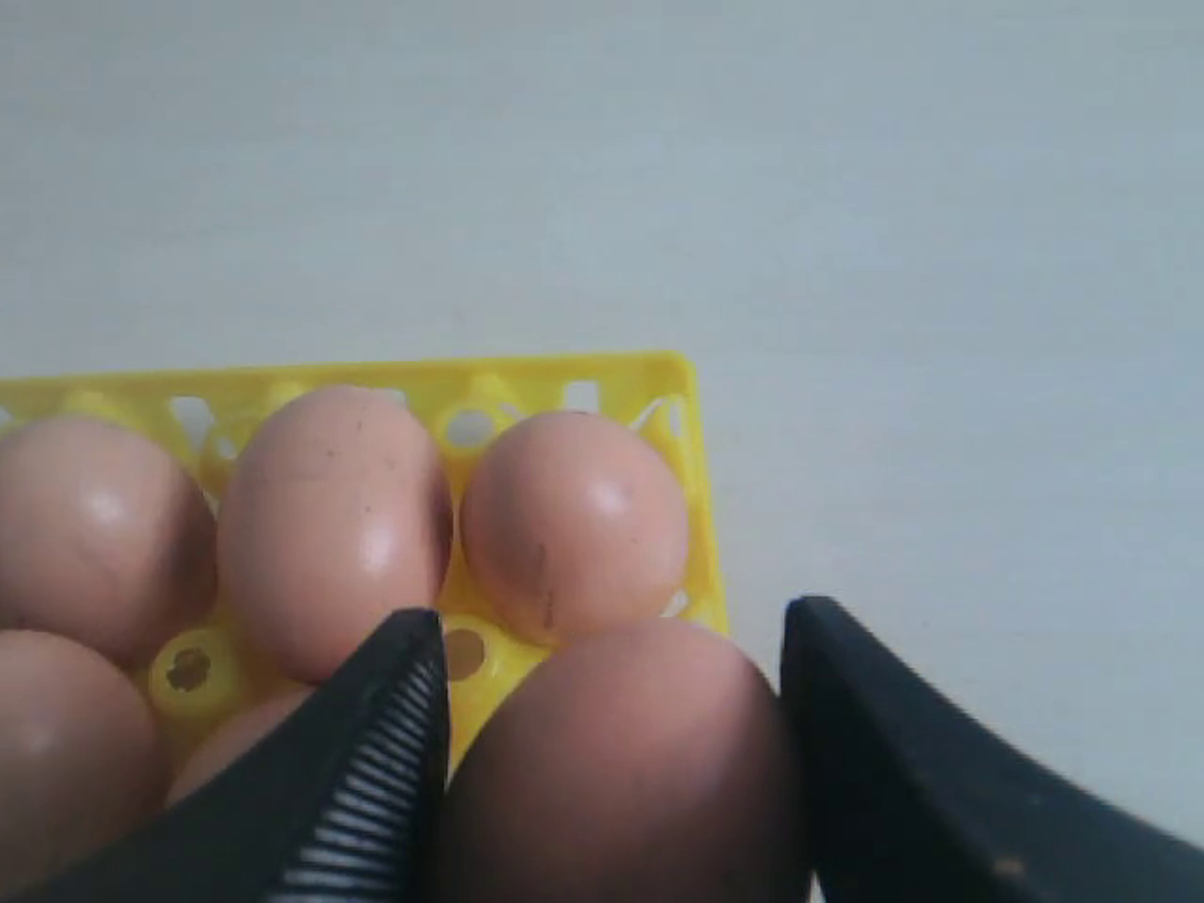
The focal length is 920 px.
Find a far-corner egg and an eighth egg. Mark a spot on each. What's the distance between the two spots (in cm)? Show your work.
Far-corner egg: at (574, 529), depth ≈ 15.7 cm
Eighth egg: at (612, 772), depth ≈ 9.4 cm
Offset across the image ≈ 1.8 cm
Depth offset = 15.7 − 9.4 = 6.3 cm
Straight-line distance = √(offset across the image² + depth offset²) = √(1.8² + 6.3²) = 6.6 cm
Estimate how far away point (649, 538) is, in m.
0.16
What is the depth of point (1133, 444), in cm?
24.3
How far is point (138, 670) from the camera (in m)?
0.17
